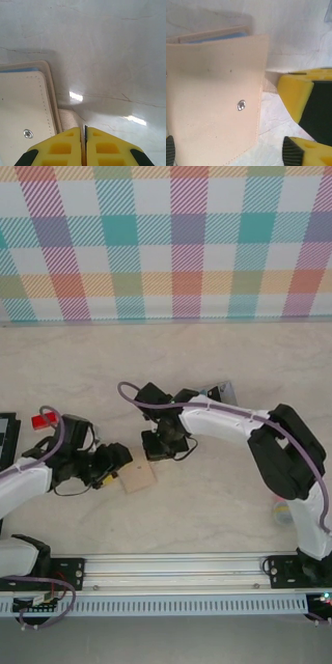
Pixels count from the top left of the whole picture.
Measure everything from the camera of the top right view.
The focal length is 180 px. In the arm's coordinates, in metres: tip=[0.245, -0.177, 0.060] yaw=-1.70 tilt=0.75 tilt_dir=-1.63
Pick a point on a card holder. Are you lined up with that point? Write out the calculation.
Card holder: at (212, 119)
Spot straight below the gripper: (198, 122)
Offset right in the image: about 0.010 m
Offset up in the image: about -0.002 m
Image right, in the arm's axes = (cos(yaw), sin(yaw)) = (cos(-1.70), sin(-1.70)) = (-0.129, -0.992)
Image up, in the arm's axes = (-sin(yaw), cos(yaw)) = (0.992, -0.129)
Move = offset right * image right + offset up * image up = 0.010 * (-0.129, -0.992) + (-0.002) * (0.992, -0.129) = (-0.003, -0.010) m
New position = tip + move = (0.245, -0.177) + (-0.003, -0.010) = (0.242, -0.187) m
Length of the move = sqrt((-0.003)^2 + (-0.010)^2) = 0.010 m
Lined up (within 0.02 m)? 0.010 < 0.02, so yes
